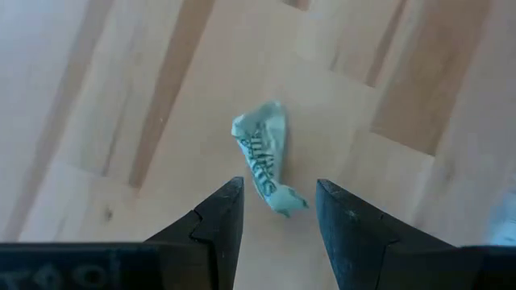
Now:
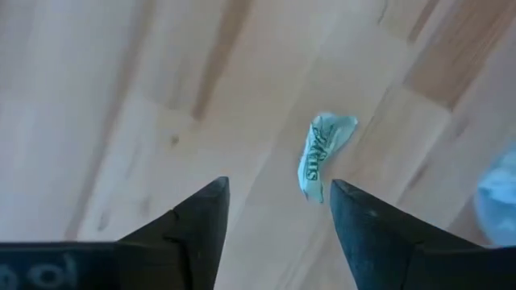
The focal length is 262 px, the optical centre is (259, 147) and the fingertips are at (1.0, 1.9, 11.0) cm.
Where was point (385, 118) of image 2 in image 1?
[359, 169]
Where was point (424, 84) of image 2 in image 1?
[396, 128]
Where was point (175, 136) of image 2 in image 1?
[109, 209]
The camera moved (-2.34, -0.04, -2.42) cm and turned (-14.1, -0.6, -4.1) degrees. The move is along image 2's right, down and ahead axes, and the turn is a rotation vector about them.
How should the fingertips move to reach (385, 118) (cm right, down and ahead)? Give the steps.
In image 1: (359, 169)
Lens distortion: small
With the camera's turn undone = (359, 169) rotated by (14.1, 0.6, 4.1) degrees = (363, 111)
Disparity in x = 363 − 385 = -22 px
Pixels from centre = 363 − 259 = 104 px
Depth = (focal length × move right − pixels from centre × move ahead) ÷ disparity = (262 × (-2.34) − 104 × (-2.42)) ÷ (-22) = (-613.08 − (-251.68)) ÷ (-22) = -361.4 ÷ (-22) = 16.4 cm
Right of the camera = (x − centre x) × depth ÷ focal length = (385 − 259) × 16.4 ÷ 262 = 7.9 cm
Down from the camera = (y − centre y) × depth ÷ focal length = (118 − 147) × 16.4 ÷ 262 = -1.8 cm
Offset = (right, down, depth) − fingertips = (7.9, -1.8, 16.4) − (1.0, 1.9, 11.0) = (6.9, -3.7, 5.4) cm
Between the fingers? no
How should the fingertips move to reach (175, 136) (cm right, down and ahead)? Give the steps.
In image 1: (109, 209)
Lens distortion: small
With the camera's turn undone = (109, 209) rotated by (14.1, 0.6, 4.1) degrees = (114, 133)
Disparity in x = 114 − 175 = -61 px
Pixels from centre = 114 − 259 = -145 px
Depth = (focal length × move right − pixels from centre × move ahead) ÷ disparity = (262 × (-2.34) − (-145) × (-2.42)) ÷ (-61) = (-613.08 − 350.9) ÷ (-61) = -963.98 ÷ (-61) = 15.8 cm
Right of the camera = (x − centre x) × depth ÷ focal length = (175 − 259) × 15.8 ÷ 262 = -5.1 cm
Down from the camera = (y − centre y) × depth ÷ focal length = (136 − 147) × 15.8 ÷ 262 = -0.7 cm
Offset = (right, down, depth) − fingertips = (-5.1, -0.7, 15.8) − (1.0, 1.9, 11.0) = (-6.1, -2.6, 4.8) cm
Between the fingers? no
